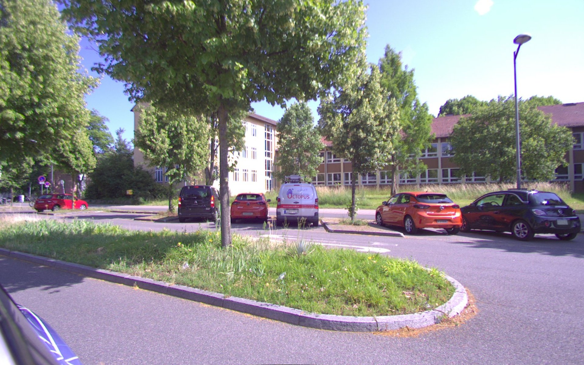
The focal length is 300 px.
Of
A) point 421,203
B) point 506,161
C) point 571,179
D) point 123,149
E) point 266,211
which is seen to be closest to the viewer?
point 421,203

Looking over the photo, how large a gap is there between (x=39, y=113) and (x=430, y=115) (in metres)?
27.8

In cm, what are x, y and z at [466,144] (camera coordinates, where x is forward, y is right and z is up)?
(3169, 1865, 373)

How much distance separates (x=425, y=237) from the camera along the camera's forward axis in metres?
9.27

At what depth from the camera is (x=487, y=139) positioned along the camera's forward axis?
1049 inches

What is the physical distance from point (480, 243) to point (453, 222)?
5.79 feet

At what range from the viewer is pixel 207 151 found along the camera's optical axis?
61.9 ft

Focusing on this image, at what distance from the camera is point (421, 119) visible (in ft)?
90.4

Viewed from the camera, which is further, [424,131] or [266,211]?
[424,131]

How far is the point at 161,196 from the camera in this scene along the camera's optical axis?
3327cm

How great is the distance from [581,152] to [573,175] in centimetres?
270

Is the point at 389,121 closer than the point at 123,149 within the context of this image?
Yes

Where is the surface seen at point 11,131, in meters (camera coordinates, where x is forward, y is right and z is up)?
(10.01, -9.10, 1.59)

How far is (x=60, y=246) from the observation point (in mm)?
6814

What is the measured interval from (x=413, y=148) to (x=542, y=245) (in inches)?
754

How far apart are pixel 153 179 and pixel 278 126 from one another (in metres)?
16.2

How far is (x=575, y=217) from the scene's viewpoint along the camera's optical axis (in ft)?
26.7

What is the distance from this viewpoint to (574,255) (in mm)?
6580

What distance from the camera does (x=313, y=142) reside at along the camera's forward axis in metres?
36.8

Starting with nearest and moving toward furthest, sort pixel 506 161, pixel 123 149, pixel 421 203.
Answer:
pixel 421 203 < pixel 506 161 < pixel 123 149

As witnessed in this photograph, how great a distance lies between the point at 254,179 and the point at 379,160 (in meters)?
37.0

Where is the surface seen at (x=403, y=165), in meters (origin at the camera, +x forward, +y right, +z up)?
(27.39, 10.47, 1.42)

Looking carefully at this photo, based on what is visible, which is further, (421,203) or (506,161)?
(506,161)
